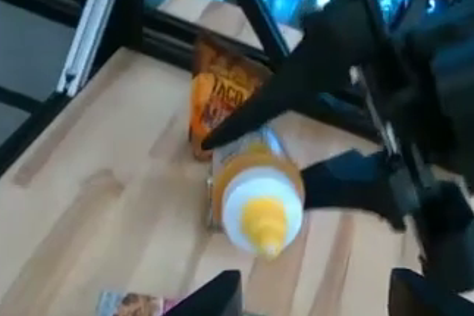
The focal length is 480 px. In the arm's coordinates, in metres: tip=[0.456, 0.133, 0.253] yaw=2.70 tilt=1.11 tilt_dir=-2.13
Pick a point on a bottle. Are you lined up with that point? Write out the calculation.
Bottle: pixel (253, 193)
Where the gripper would land if it went straight down: below the picture
Gap right in the picture ≈ -0.015 m
Gap up in the picture ≈ 0.051 m
Picture right, in the arm's axes = (cos(yaw), sin(yaw)) = (cos(2.70), sin(2.70)) = (-0.904, 0.427)
Picture up, in the arm's axes = (-sin(yaw), cos(yaw)) = (-0.427, -0.904)
Move = gap right × picture right + gap up × picture up = -0.015 × (-0.904, 0.427) + 0.051 × (-0.427, -0.904) = (-0.008, -0.053) m
Goal = tip + move = (0.456, 0.133) + (-0.008, -0.053) = (0.448, 0.080) m
Distance to move = √((-0.008)² + (-0.053)²) = 0.054 m
Lined up (within 0.02 m)? 0.054 ≥ 0.02, so no
